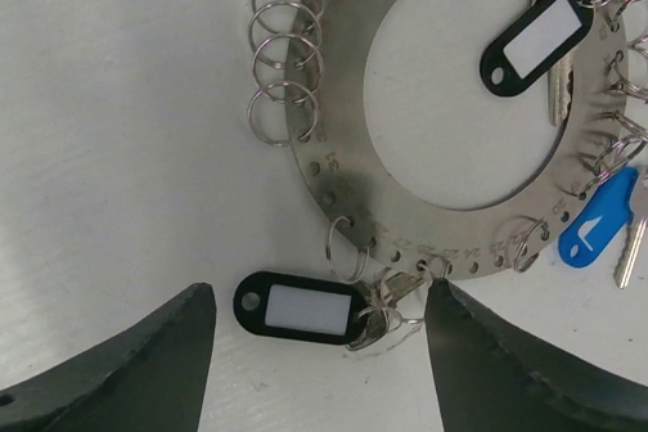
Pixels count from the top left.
### In an unaltered print of this photo, which half, right or left, should you tell a friend to check for the blue-capped key at [597, 217]? Format: JSON
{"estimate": "right"}

### Is the blue-capped key at [597, 217] farther from the right or left edge of the photo? Format: JSON
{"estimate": "left"}

### After mirroring the image top-to-bottom, which would appear higher, the black-capped key at [536, 40] or the blue-capped key at [597, 217]? Format: JSON
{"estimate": "the blue-capped key"}

